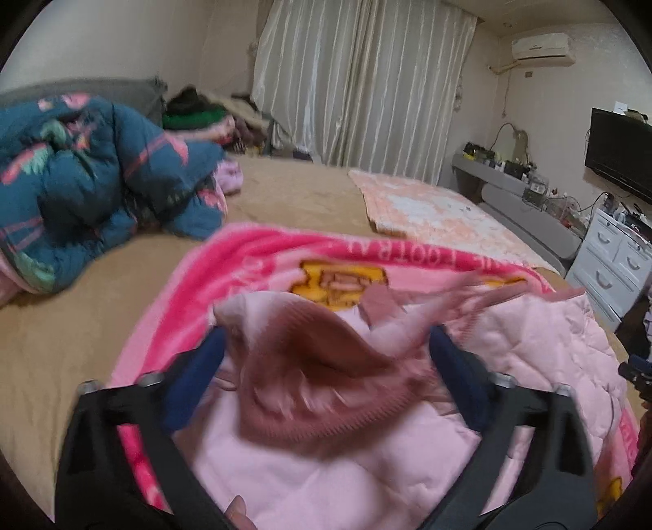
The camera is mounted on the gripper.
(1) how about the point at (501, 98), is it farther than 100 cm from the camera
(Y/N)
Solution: Y.
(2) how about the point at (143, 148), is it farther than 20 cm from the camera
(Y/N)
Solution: Y.
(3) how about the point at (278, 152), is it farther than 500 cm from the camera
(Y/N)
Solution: N.
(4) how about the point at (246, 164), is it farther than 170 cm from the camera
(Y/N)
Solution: N.
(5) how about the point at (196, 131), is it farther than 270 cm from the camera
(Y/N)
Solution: N.
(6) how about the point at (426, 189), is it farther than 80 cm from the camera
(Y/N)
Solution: Y.
